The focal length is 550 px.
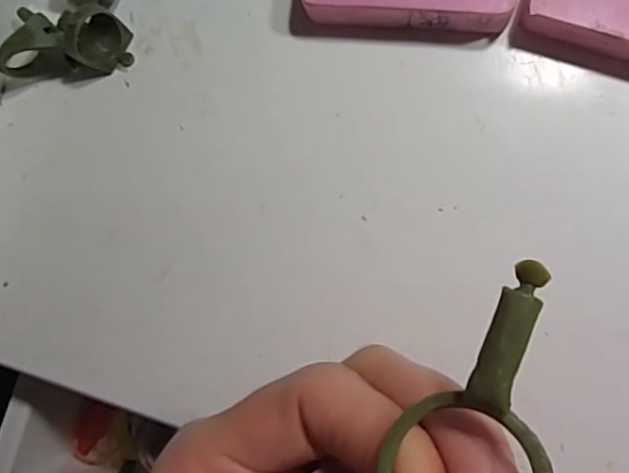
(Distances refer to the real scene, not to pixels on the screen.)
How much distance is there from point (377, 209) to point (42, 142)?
154 mm

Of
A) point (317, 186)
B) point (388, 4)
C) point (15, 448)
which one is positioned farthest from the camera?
point (15, 448)

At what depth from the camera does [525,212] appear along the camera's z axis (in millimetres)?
220

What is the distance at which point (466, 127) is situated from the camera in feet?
0.732

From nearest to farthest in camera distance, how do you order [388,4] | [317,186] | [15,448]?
[388,4]
[317,186]
[15,448]

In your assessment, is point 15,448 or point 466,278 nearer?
point 466,278

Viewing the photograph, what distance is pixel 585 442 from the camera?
21.2 cm

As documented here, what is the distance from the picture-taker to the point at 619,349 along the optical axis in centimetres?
21.1

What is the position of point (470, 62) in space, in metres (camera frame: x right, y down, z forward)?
(0.065, -0.073, 0.222)

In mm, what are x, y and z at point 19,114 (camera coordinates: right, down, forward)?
(-134, -56, 256)

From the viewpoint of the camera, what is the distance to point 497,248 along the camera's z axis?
0.220m

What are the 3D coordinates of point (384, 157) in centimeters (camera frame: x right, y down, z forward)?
(3.0, -3.3, 22.9)

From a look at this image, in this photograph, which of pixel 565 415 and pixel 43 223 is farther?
pixel 43 223

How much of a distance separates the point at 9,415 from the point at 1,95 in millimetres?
160

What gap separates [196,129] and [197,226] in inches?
1.68

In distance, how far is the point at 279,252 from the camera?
233 mm

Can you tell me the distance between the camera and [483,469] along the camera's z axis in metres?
0.093

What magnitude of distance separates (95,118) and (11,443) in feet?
0.569

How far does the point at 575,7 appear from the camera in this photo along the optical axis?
0.197 meters

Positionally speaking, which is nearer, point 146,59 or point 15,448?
point 146,59

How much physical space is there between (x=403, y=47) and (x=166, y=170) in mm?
116

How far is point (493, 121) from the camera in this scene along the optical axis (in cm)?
22.1

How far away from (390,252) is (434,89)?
2.78 inches
